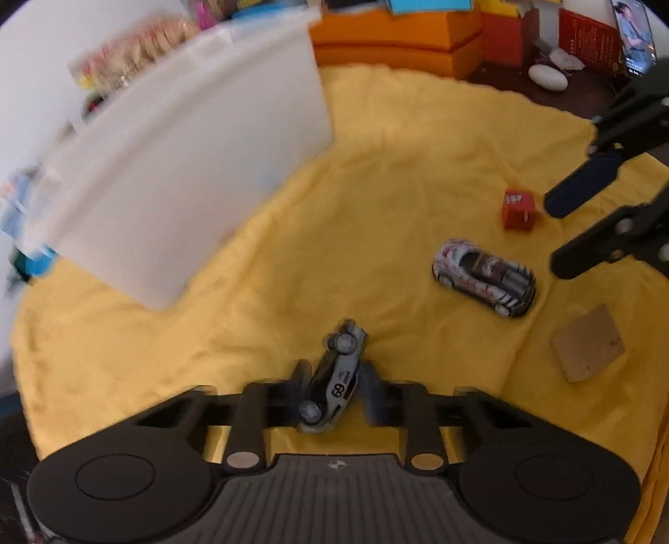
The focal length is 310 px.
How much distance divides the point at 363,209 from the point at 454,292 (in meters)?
0.090

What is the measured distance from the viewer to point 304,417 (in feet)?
0.473

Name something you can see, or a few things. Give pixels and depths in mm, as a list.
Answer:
- small red block (519, 208): 170 mm
- white plastic bin (188, 159): 177 mm
- yellow cloth (376, 176): 229 mm
- tan card (588, 343): 117 mm

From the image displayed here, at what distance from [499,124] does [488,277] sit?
17.6 centimetres

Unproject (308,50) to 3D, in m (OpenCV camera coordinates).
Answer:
(-0.020, -0.197, 0.191)

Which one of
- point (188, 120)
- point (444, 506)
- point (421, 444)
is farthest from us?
point (188, 120)

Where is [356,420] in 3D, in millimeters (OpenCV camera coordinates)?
(12, 66, 159)

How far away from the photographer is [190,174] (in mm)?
185

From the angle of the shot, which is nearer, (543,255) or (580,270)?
(580,270)

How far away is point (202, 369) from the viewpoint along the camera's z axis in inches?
7.54

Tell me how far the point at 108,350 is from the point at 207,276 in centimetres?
12.4

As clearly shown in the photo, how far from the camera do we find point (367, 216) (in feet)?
0.708

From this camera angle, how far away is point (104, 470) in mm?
46

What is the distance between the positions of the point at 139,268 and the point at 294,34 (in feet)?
0.683

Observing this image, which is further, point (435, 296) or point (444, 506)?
point (435, 296)

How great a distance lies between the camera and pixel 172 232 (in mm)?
201

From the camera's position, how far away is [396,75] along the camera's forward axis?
0.953 ft

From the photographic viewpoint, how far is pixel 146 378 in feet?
0.661
